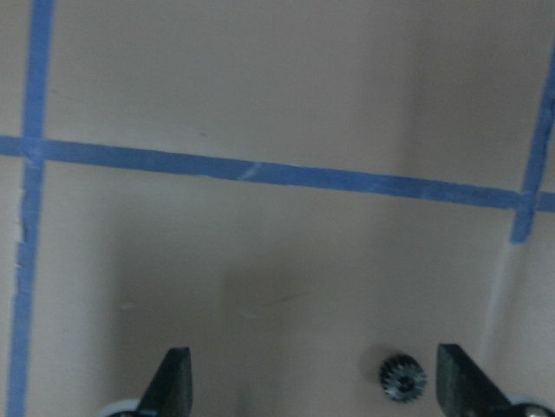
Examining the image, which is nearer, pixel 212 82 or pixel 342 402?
pixel 212 82

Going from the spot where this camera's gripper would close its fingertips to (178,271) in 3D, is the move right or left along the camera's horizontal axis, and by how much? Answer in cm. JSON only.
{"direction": "left", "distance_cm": 6.3}

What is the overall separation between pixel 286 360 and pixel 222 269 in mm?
58

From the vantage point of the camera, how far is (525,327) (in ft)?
0.685

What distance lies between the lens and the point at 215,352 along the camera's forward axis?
20.5 cm

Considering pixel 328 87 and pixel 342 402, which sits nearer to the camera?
pixel 328 87

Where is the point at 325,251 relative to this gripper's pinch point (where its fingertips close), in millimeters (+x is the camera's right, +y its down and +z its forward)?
(10, -37, 40)

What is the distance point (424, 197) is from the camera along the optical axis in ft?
0.649

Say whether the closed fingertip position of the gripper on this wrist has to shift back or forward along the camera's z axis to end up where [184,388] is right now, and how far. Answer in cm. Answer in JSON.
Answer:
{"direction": "back", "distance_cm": 2.4}

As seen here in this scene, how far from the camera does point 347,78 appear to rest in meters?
0.189

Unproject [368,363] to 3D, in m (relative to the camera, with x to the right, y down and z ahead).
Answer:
(0.046, 0.079, 0.209)

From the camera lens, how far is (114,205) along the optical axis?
0.194 m

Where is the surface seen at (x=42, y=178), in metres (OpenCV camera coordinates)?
(-0.113, -0.015, 0.191)

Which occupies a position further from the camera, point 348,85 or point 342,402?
point 342,402

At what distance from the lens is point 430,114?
0.193 meters

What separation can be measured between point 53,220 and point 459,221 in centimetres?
19.9

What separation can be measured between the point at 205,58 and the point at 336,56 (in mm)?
61

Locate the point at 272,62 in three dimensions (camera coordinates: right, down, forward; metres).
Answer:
(-0.003, -0.069, 0.187)

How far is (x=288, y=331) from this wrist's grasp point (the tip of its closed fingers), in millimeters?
45

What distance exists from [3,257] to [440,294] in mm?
217

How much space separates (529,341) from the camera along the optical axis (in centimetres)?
21.0

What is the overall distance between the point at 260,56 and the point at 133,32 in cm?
5.9

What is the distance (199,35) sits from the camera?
18.5 cm

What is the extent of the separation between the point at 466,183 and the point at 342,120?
6.9 cm

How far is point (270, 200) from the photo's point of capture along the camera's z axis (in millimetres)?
196
